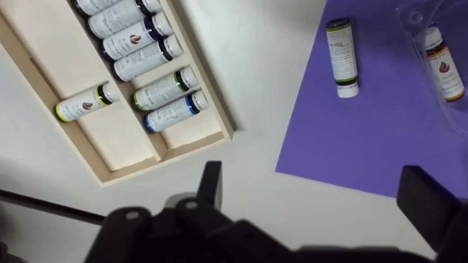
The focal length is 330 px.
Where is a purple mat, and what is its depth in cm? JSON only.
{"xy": [379, 145], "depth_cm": 39.8}
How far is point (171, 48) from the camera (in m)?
0.34
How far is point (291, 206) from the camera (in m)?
0.45
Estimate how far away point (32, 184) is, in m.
0.46
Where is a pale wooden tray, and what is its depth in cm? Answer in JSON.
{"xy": [22, 23], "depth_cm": 35.7}
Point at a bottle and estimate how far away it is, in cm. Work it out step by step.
Pixel: (343, 60)
Endpoints: (337, 19), (348, 98)
Apparent size = sqrt((348 - 337)^2 + (98 - 19)^2) = 80 px
True size ≈ 8.1 cm
Depth = focal length * true size / apparent size = 330 * 8.1 / 80 = 33.4 cm
